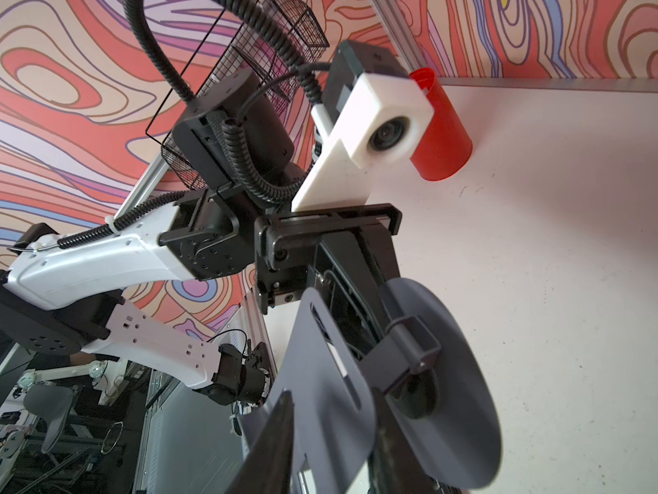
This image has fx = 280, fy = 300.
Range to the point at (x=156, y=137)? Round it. 60 centimetres
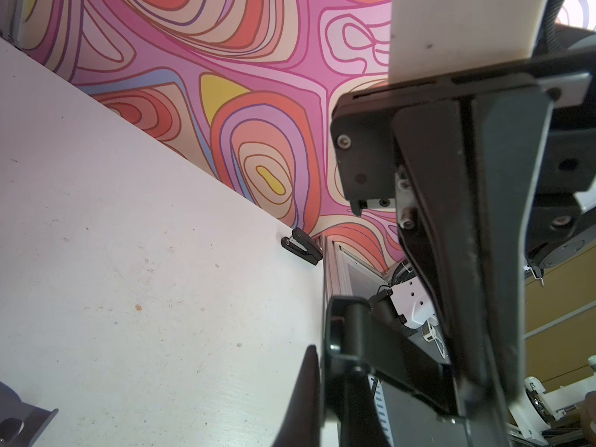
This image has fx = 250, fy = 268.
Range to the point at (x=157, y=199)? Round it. 43 centimetres
